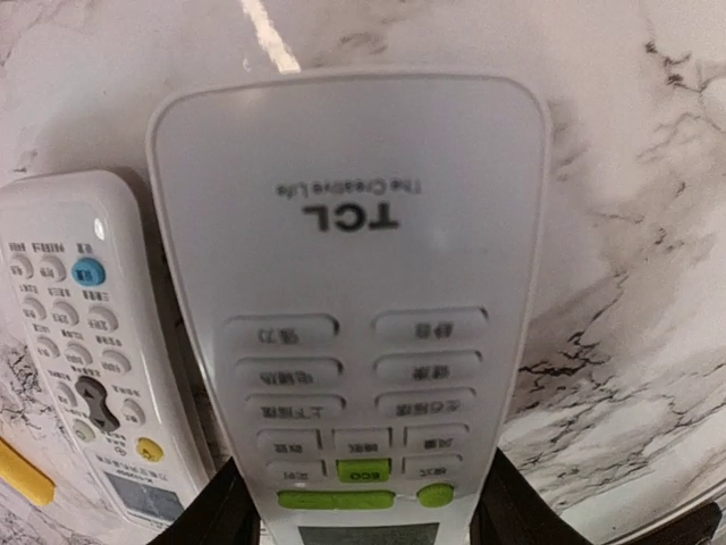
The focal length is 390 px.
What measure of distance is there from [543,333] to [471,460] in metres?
0.04

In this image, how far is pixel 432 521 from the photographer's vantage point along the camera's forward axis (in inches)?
3.22

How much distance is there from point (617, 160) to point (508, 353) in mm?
54

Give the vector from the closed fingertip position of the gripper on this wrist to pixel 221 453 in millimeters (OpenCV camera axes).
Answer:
(-48, 12, 25)

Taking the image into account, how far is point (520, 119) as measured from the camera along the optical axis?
0.153ft

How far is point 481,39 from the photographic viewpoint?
6.8 centimetres

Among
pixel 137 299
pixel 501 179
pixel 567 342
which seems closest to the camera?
pixel 501 179

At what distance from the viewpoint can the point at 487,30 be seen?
0.07 meters

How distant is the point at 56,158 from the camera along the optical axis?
3.28 inches

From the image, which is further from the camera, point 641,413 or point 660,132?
point 641,413

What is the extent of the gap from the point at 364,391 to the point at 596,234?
6.5 cm

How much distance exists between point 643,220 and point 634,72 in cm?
3.6

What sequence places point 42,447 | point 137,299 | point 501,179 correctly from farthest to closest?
1. point 42,447
2. point 137,299
3. point 501,179

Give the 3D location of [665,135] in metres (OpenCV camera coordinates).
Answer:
(0.075, -0.032, 0.070)

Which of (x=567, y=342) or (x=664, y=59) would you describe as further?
(x=567, y=342)

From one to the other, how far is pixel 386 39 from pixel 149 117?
56 millimetres

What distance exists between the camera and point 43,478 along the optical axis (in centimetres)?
15.1

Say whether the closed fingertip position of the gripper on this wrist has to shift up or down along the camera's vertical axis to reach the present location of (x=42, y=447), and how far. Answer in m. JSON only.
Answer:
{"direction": "down", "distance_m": 0.039}

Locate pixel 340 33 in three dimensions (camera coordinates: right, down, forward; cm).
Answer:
(-0.3, -4.8, 7.0)

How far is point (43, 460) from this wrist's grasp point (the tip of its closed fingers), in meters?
0.18

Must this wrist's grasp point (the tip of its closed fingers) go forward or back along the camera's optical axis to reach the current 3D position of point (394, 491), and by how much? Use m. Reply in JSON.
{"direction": "back", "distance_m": 0.018}

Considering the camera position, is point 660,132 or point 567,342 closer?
point 660,132

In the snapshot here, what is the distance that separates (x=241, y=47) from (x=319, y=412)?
2.93 inches

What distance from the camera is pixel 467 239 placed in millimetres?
53

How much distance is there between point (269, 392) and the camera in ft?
0.21

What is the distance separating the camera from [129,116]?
79 mm

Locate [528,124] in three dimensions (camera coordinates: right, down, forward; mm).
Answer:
(23, -20, 47)
